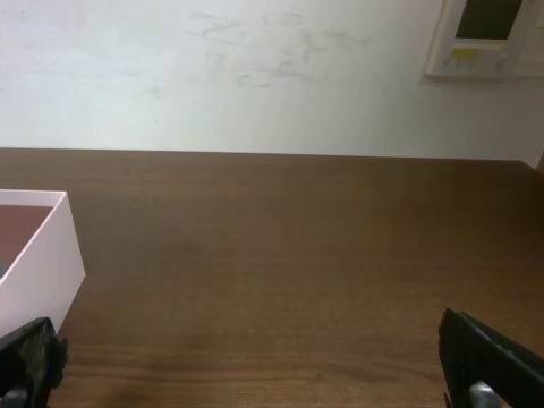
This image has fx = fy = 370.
Report the depth value at the wall panel at pixel column 503, row 33. Answer in a sentence. -> That's 22.5 in.
From the camera's point of view, is pixel column 433, row 53 or pixel column 498, row 257 farther away? Answer in a sentence. -> Pixel column 433, row 53, it's more distant.
distance from the wall panel at pixel column 503, row 33 to the white wall at pixel column 213, row 68? Tell me briefly. -> About 16.9 in.
